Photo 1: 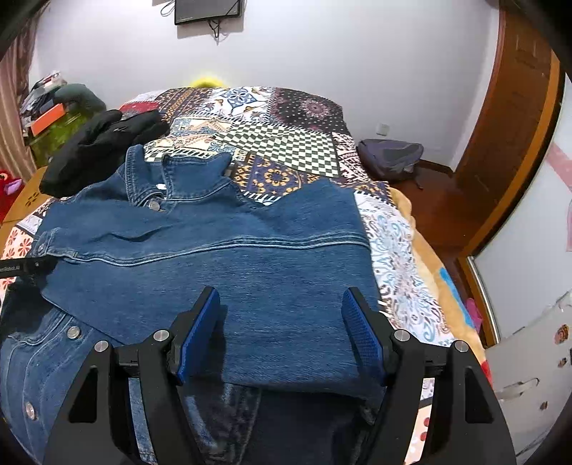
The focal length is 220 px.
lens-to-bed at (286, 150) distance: 47 cm
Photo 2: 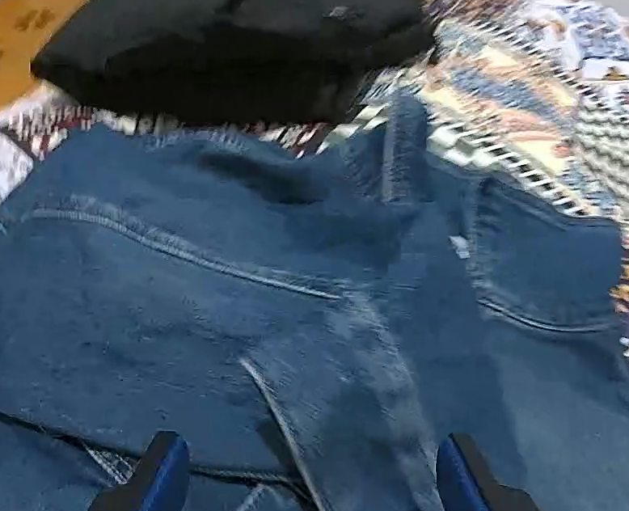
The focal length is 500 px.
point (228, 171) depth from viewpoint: 29 cm
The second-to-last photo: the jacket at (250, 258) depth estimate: 16 cm
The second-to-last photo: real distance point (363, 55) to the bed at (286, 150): 116 cm
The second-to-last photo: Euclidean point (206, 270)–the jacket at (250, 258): 3 cm
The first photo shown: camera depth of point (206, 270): 16 cm
